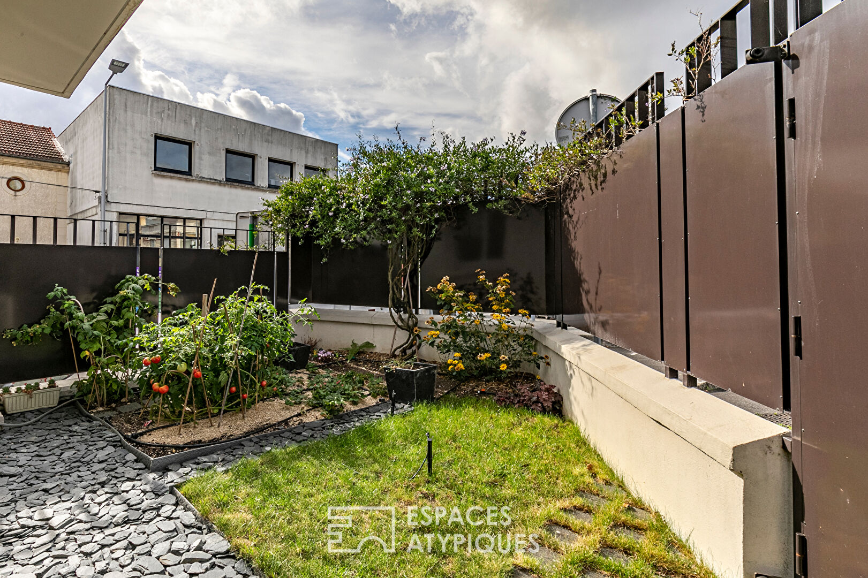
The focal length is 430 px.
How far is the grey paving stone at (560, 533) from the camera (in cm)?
251.2
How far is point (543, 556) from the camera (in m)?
2.316
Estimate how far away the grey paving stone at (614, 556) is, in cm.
229.9
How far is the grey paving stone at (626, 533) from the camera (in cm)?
249.4
